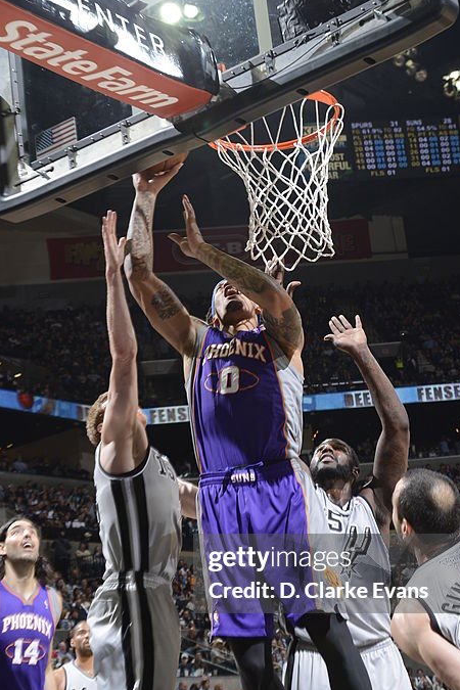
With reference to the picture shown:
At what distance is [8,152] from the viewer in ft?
13.5

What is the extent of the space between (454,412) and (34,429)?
972 centimetres

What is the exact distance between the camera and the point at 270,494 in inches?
164

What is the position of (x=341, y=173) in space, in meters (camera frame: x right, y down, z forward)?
(2.05, -3.14, 17.00)

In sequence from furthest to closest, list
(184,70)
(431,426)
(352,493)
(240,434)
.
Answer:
(431,426) > (352,493) > (240,434) > (184,70)

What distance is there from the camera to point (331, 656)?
3879mm

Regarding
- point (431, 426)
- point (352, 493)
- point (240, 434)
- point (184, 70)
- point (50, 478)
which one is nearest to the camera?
point (184, 70)

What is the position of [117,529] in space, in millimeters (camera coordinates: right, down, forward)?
(-506, 824, 4107)

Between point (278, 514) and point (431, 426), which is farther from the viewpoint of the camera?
point (431, 426)

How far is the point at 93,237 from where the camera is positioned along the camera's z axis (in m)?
20.5

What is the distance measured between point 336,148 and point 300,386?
13210 mm

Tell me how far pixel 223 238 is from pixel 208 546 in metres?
14.7

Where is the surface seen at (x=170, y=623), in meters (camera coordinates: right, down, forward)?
(-0.26, 1.22, 3.98)

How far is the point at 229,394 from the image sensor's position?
4345 millimetres

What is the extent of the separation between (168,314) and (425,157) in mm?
13960

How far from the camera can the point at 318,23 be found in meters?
3.56

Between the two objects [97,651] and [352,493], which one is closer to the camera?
[97,651]

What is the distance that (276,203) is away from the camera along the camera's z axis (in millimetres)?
5828

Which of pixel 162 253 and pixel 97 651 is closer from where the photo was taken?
pixel 97 651

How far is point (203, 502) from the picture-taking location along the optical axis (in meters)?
4.29

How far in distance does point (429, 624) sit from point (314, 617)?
0.66m

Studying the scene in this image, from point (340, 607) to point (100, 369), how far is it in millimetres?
15020

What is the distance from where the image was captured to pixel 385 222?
2277cm
